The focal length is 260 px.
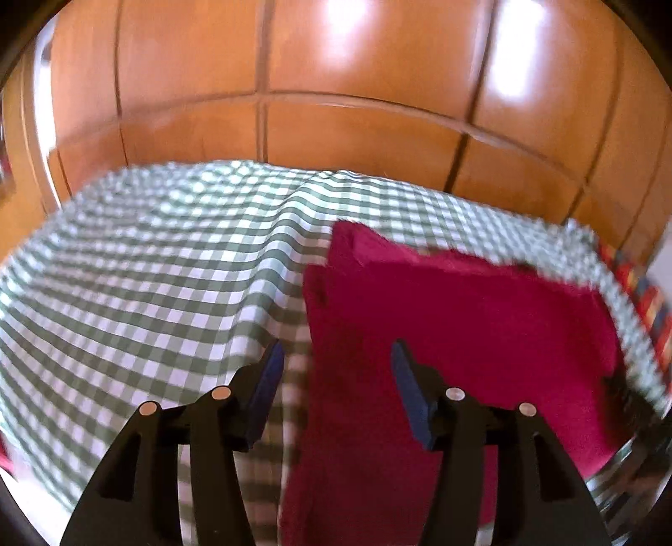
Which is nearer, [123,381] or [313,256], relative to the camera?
[123,381]

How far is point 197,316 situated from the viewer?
0.208m

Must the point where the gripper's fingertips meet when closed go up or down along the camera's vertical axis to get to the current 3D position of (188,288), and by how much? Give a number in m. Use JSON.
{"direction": "up", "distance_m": 0.027}

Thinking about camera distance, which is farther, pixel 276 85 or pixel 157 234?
pixel 276 85

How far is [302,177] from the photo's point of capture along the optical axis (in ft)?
1.311

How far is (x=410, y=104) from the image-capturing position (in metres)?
0.371

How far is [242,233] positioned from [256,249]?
37 millimetres

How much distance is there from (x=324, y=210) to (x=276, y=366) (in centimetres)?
26.9

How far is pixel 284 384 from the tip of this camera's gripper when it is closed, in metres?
0.068

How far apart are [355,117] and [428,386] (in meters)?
0.461

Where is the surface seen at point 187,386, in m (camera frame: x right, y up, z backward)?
(-0.112, -0.080, -0.161)

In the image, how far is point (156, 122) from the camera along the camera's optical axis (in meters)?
0.383

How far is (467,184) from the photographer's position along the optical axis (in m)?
0.466

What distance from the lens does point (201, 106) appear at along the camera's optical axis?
1.225 feet

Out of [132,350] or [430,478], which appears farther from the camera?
[132,350]

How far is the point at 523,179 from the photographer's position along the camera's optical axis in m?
0.430

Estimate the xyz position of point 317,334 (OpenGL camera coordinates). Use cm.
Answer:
(-1.3, -3.9, -18.4)

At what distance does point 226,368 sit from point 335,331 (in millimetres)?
84

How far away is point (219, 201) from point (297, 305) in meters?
0.223

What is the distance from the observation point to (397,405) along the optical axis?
0.487 feet

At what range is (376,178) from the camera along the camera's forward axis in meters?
0.410

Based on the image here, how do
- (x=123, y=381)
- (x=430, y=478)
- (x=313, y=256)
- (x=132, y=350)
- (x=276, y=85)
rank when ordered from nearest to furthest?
(x=430, y=478) → (x=123, y=381) → (x=132, y=350) → (x=313, y=256) → (x=276, y=85)

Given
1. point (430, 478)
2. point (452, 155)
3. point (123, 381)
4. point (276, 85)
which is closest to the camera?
point (430, 478)

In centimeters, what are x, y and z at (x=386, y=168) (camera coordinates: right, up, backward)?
(10.1, 22.2, -46.7)

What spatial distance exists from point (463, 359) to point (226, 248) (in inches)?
10.33

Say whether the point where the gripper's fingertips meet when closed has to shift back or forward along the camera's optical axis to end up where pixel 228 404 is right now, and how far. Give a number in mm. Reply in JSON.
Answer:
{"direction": "back", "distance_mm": 60}

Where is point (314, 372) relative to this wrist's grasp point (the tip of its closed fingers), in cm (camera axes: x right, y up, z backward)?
(-1.3, -2.5, -3.2)
